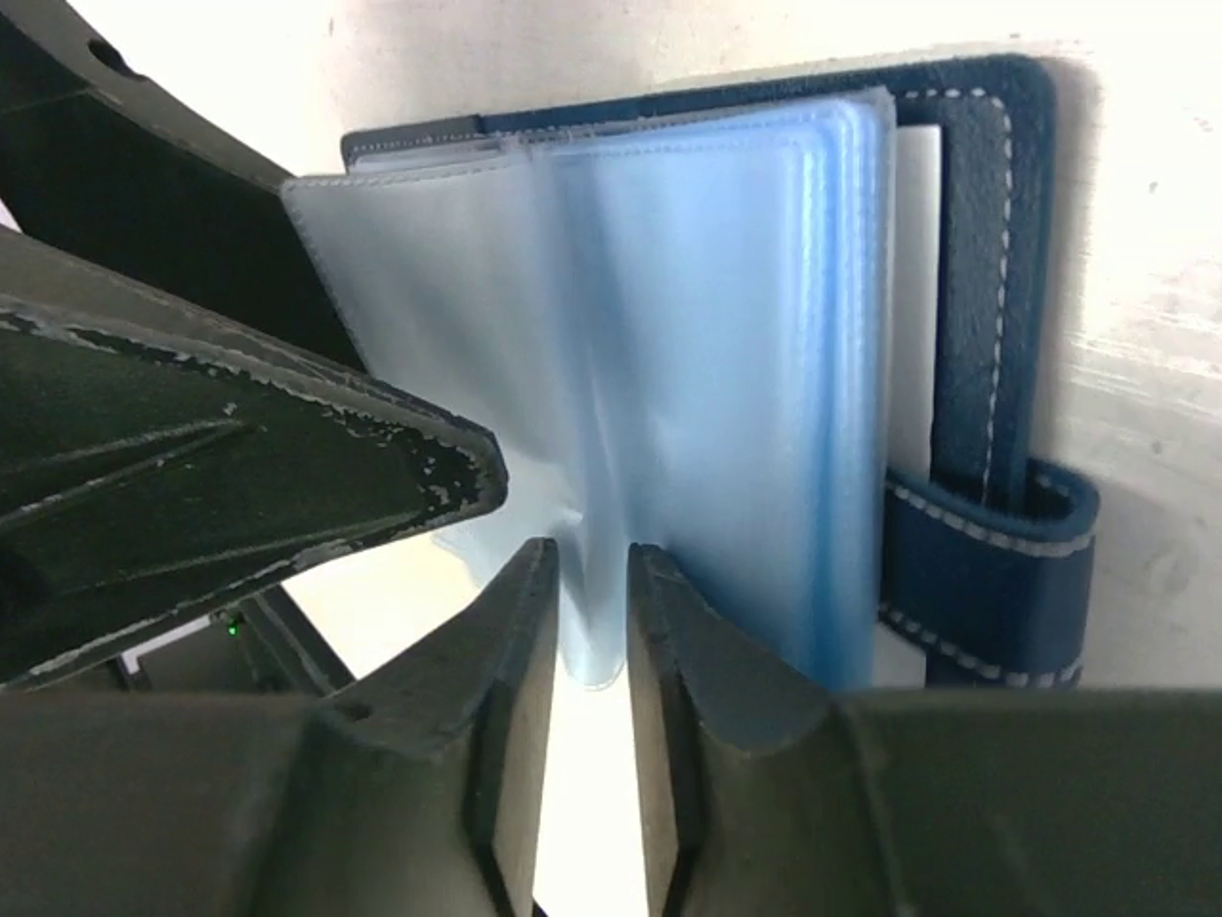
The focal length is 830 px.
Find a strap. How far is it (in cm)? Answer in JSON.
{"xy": [986, 572], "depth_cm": 9.0}
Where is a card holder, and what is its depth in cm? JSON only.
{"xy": [627, 272], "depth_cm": 11.9}
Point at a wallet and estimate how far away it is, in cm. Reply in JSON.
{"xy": [991, 520], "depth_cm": 8.8}
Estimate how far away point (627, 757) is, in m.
0.195
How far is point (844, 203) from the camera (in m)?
0.087
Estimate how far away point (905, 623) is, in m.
0.104
